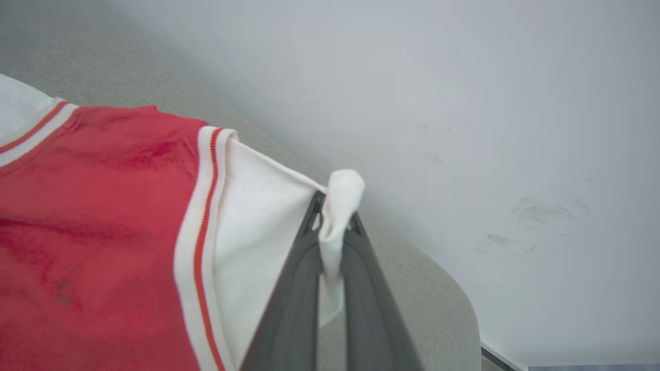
Operator: Distance of pixel (381, 216) from the lens in centimetres?
Robot: 56.0 cm
Operator: What's the z-distance of pixel (166, 34) from the camera in centimetres?
Robot: 46.8 cm
Operator: Where along the depth axis is pixel (535, 54), counting from the camera in centimetres?
Robot: 29.3 cm
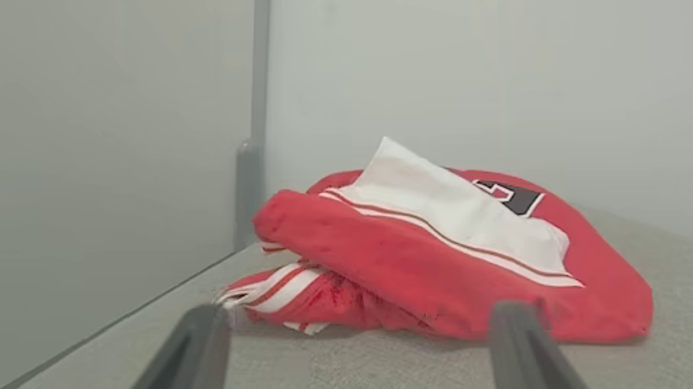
Operator: Distance of pixel (494, 40) from the lens in centimetres?
Robot: 73.5 cm
Operator: What's the z-distance of pixel (192, 338) from the camera in centimetres?
Robot: 9.3 cm
Operator: Where along the depth axis is pixel (12, 294), counting from the camera in centimetres?
Robot: 66.6 cm
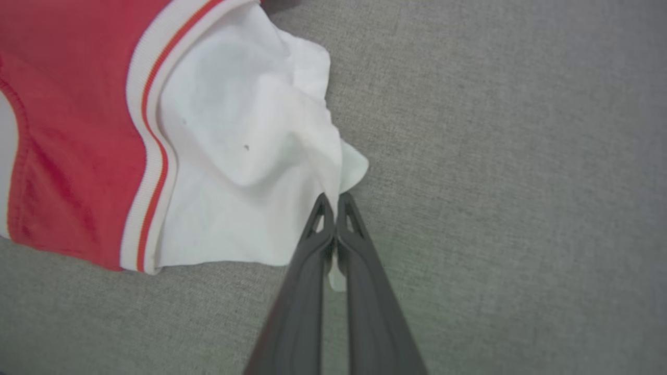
Operator: Distance of pixel (158, 214) from the lens in centimetres?
Robot: 12.6 cm
Operator: What's the z-distance of pixel (385, 16) from the camera in centimetres?
Robot: 15.2 cm
Operator: Where along the depth axis is pixel (515, 357), counting from the camera in centimetres?
Robot: 12.0 cm
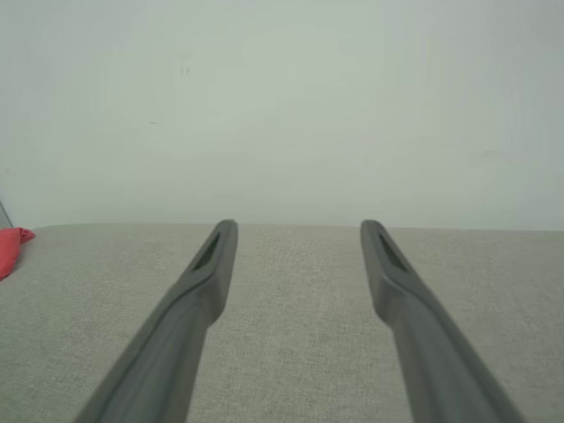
Operator: Distance of pixel (242, 39) from the lens in centimetres?
Robot: 55.7 cm
Operator: What's the z-distance of pixel (267, 344) from the camera in centimetres?
Robot: 26.9 cm
Operator: Where along the depth axis is pixel (137, 404), counting from the camera in centimetres?
Robot: 5.6 cm
